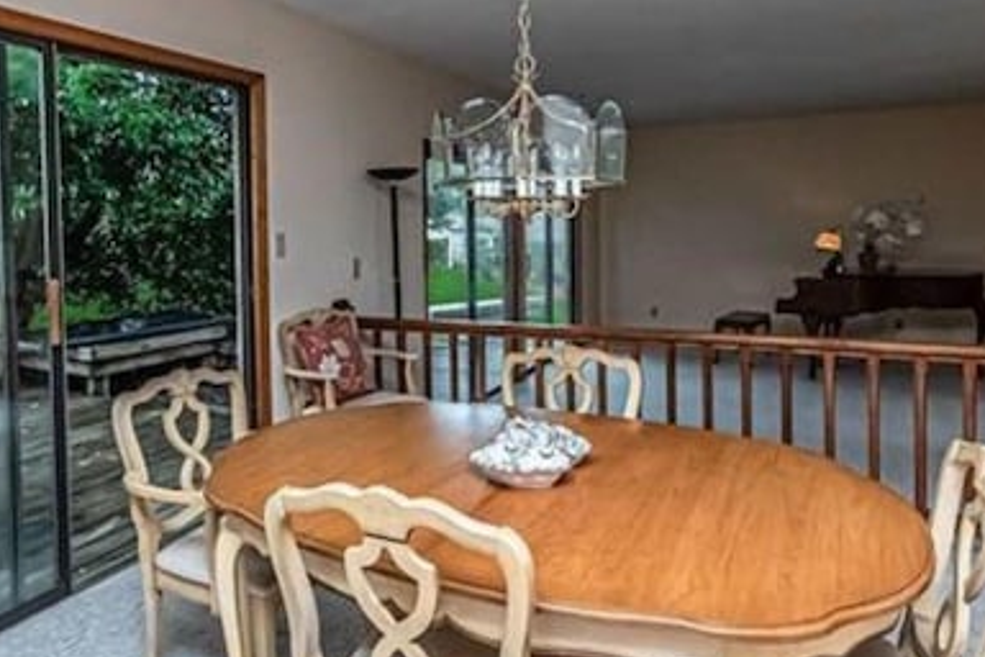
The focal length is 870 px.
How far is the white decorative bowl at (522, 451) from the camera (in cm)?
202.0
